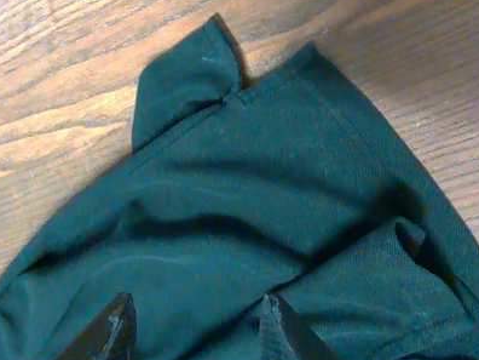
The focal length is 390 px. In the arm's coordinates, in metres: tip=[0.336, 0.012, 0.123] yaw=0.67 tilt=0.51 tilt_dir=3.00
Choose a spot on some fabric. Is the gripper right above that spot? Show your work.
Fabric: at (272, 194)
Where the gripper would land: (284, 230)
Error right in the image ≈ -0.006 m
Error up in the image ≈ 0.019 m
Image right, in the arm's axes = (cos(yaw), sin(yaw)) = (cos(0.67), sin(0.67)) = (0.784, 0.621)
Image up, in the arm's axes = (-sin(yaw), cos(yaw)) = (-0.621, 0.784)
Move = error right × image right + error up × image up = -0.006 × (0.784, 0.621) + 0.019 × (-0.621, 0.784) = (-0.017, 0.011) m
New position = tip + move = (0.336, 0.012) + (-0.017, 0.011) = (0.319, 0.023) m
Distance to move = √((-0.017)² + 0.011²) = 0.02025 m
Lined up (within 0.02 m)? 0.02025 ≥ 0.02, so no
